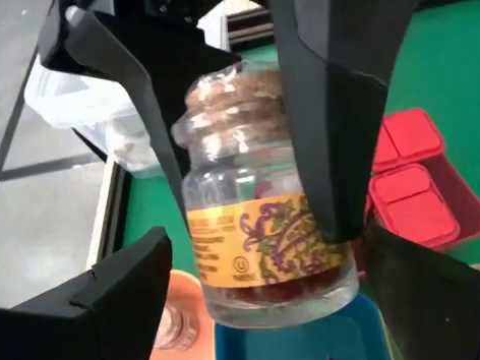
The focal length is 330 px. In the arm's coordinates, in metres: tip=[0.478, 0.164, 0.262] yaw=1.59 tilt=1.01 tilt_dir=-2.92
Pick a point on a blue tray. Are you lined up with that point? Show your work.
Blue tray: at (345, 336)
Going straight down, the gripper lands at: (266, 244)
Error right in the picture ≈ 0.017 m
Error up in the picture ≈ 0.019 m (as if seen from straight overhead; perspective puts the point's pixel below the landing spot)
Picture right, in the arm's axes = (cos(yaw), sin(yaw)) = (cos(1.59), sin(1.59)) = (-0.019, 1.000)
Picture up, in the arm's axes = (-sin(yaw), cos(yaw)) = (-1.000, -0.019)
Move = error right · picture right + error up · picture up = 0.017 · (-0.019, 1.000) + 0.019 · (-1.000, -0.019) = (-0.019, 0.017) m
Goal = tip + move = (0.478, 0.164) + (-0.019, 0.017) = (0.459, 0.181) m
Length of the move = √((-0.019)² + 0.017²) = 0.025 m
Lined up (within 0.02 m)? 0.025 ≥ 0.02, so no
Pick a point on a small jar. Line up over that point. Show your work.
Small jar: at (279, 276)
Going straight down, the gripper lands at: (266, 244)
Error right in the picture ≈ 0.006 m
Error up in the picture ≈ -0.016 m
Picture right, in the arm's axes = (cos(yaw), sin(yaw)) = (cos(1.59), sin(1.59)) = (-0.019, 1.000)
Picture up, in the arm's axes = (-sin(yaw), cos(yaw)) = (-1.000, -0.019)
Move = error right · picture right + error up · picture up = 0.006 · (-0.019, 1.000) + (-0.016) · (-1.000, -0.019) = (0.016, 0.006) m
Goal = tip + move = (0.478, 0.164) + (0.016, 0.006) = (0.494, 0.170) m
Length of the move = √(0.016² + 0.006²) = 0.017 m
Lined up before moving (within 0.02 m)? 0.017 < 0.02, so yes
